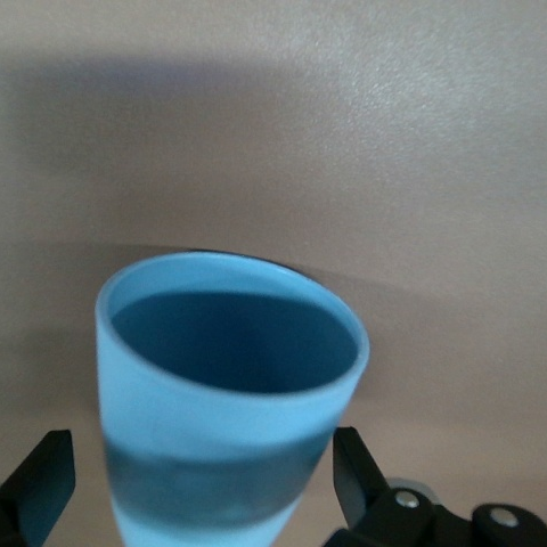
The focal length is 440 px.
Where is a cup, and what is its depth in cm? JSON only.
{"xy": [234, 359], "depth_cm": 17.0}
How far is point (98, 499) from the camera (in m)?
0.201
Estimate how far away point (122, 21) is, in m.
0.132
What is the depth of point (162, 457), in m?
0.117
